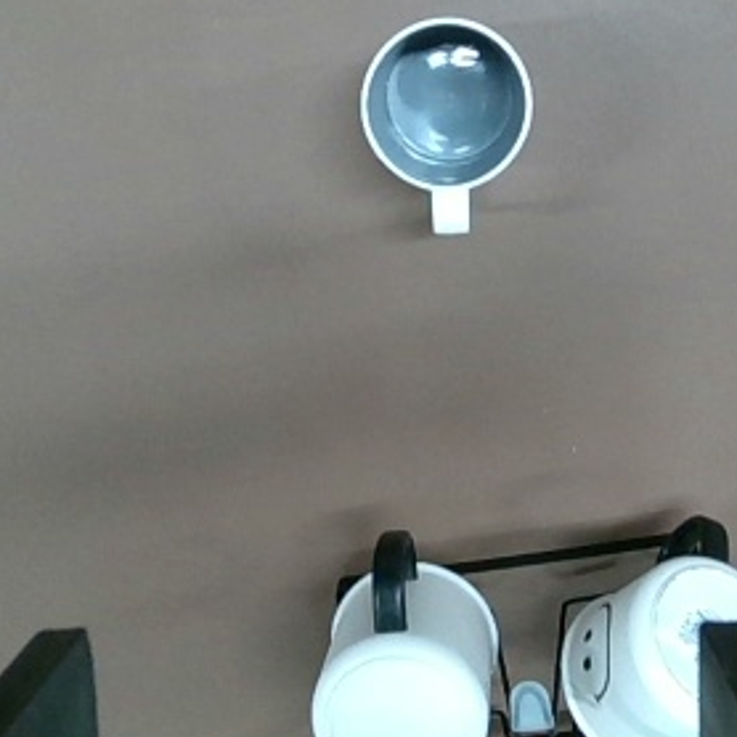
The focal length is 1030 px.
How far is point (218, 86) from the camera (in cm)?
58.5
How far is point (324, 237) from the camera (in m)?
0.602
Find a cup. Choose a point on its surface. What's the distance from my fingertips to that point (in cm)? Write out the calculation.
Where the fingertips would meet: at (397, 642), depth: about 16.4 cm
Cup: at (414, 637), depth: about 50.1 cm
Forward = object depth - fingertip depth = 50.1 - 16.4 = 33.7 cm
Right of the fingertips: about -1.4 cm
Down from the fingertips: about 12.1 cm
Distance = sqrt(forward^2 + right^2 + down^2) = sqrt(33.7^2 + (-1.4)^2 + 12.1^2) = 35.8 cm
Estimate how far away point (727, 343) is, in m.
0.611
